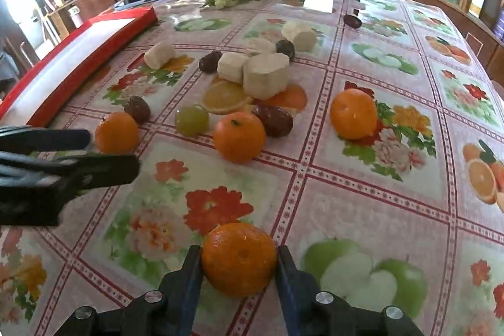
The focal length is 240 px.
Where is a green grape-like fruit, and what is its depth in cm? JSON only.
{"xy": [192, 119], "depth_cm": 15.9}
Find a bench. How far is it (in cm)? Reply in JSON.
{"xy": [374, 196], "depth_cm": 13.5}
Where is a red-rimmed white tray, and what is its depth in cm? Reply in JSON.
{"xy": [91, 45], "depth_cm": 30.3}
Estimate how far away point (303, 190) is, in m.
0.144
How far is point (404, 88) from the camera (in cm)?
17.6
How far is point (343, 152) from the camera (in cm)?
15.3
